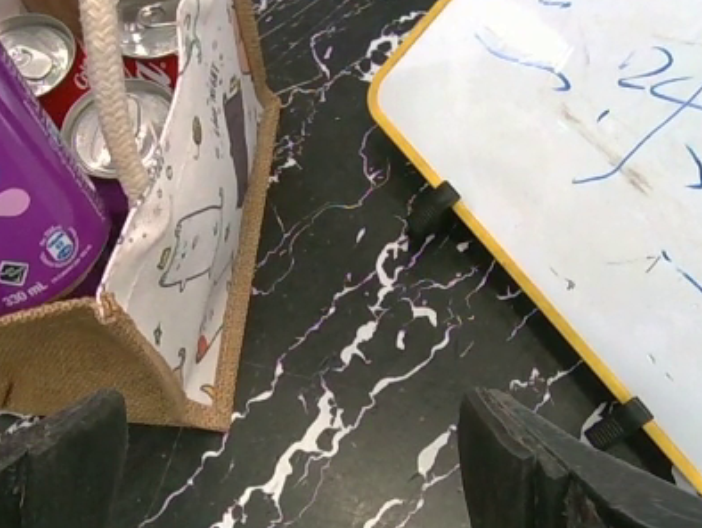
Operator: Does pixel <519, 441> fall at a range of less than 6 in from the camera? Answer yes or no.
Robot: Yes.
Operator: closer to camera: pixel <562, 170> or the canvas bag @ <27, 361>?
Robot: The canvas bag @ <27, 361>.
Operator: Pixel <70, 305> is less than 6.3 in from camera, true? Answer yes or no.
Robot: No.
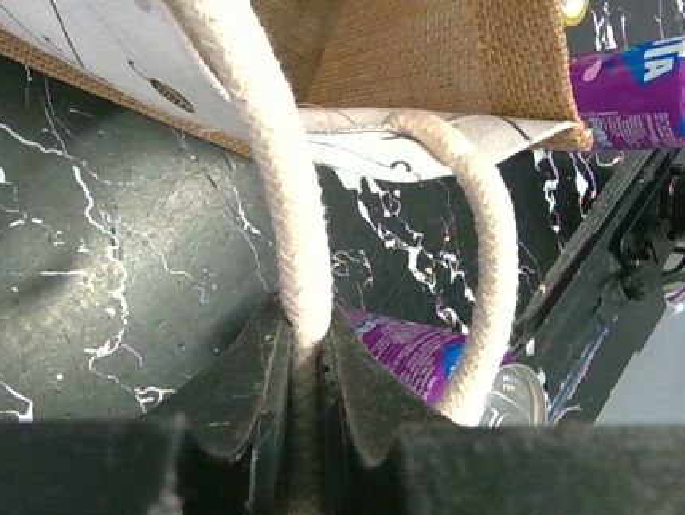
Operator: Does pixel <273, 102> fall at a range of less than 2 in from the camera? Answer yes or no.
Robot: No.
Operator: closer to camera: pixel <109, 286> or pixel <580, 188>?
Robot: Pixel <109, 286>.
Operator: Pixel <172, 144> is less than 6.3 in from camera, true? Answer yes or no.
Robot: No.
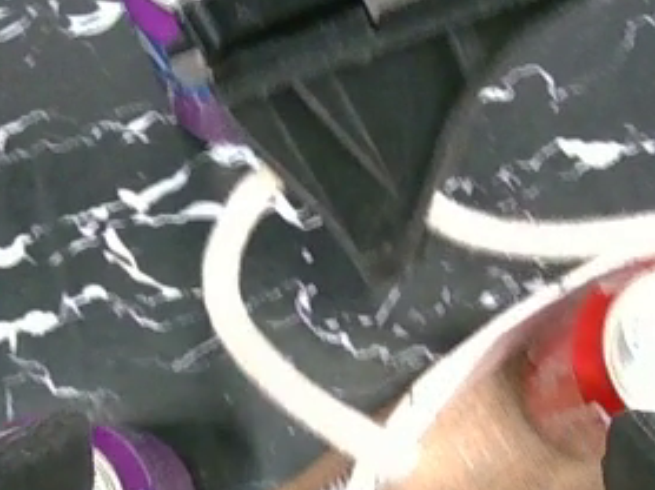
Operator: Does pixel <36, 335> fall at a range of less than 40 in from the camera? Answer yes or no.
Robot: Yes.
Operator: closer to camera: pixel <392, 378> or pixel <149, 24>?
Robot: Pixel <149, 24>.
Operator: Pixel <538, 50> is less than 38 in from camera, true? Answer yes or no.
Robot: Yes.
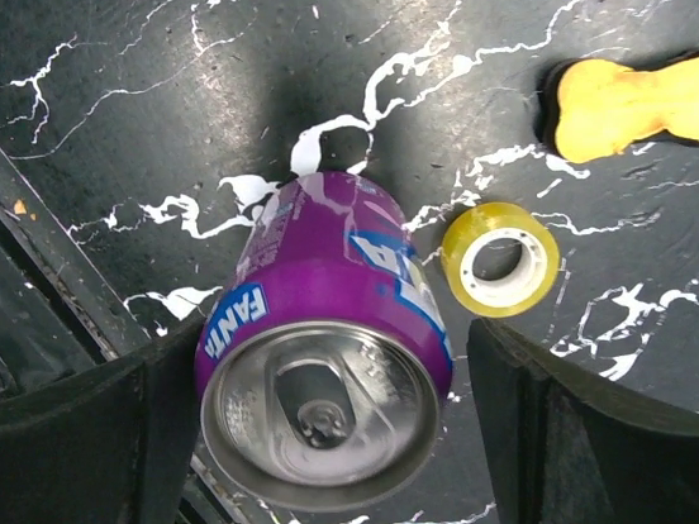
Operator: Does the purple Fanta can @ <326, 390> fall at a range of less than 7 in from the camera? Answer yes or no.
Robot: Yes.
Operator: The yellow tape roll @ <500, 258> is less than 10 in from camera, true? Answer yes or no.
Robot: Yes.
